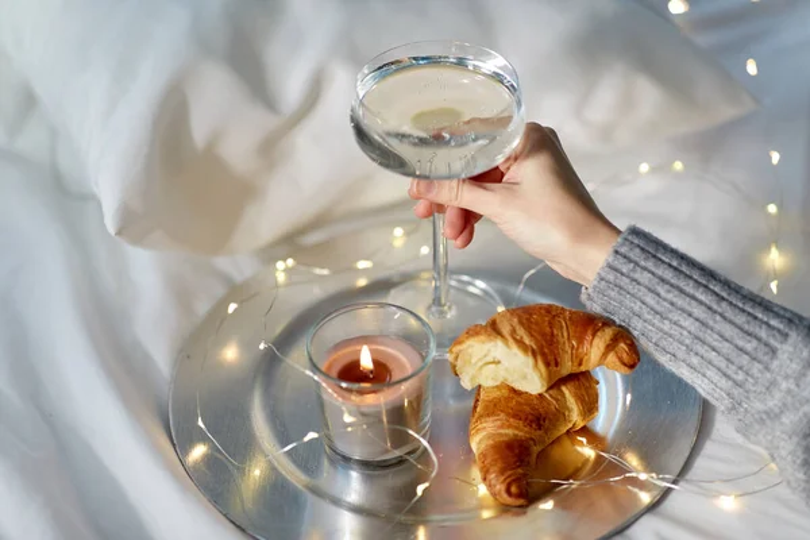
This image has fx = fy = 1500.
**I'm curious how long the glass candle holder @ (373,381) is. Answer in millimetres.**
90

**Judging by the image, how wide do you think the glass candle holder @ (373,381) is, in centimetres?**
6.3

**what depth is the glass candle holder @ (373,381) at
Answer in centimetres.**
83.0

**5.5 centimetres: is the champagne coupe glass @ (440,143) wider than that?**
yes

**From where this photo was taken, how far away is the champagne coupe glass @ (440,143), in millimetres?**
786

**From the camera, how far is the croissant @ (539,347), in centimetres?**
83.0

